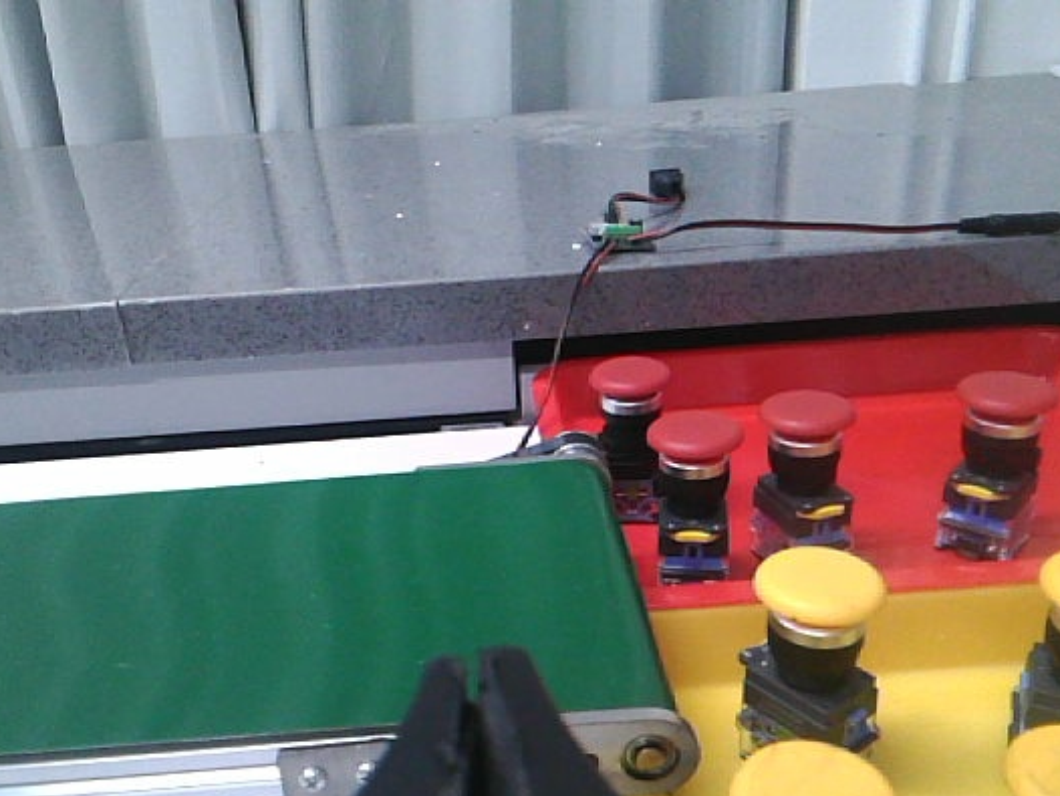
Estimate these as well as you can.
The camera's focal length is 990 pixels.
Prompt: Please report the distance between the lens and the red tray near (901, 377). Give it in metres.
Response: Roughly 0.587 m

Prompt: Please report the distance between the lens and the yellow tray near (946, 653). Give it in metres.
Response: Roughly 0.374 m

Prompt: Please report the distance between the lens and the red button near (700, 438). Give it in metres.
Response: Roughly 0.393 m

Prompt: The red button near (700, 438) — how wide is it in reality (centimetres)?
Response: Roughly 3.7 cm

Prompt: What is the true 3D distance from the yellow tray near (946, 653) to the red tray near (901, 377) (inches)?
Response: Roughly 10.1 in

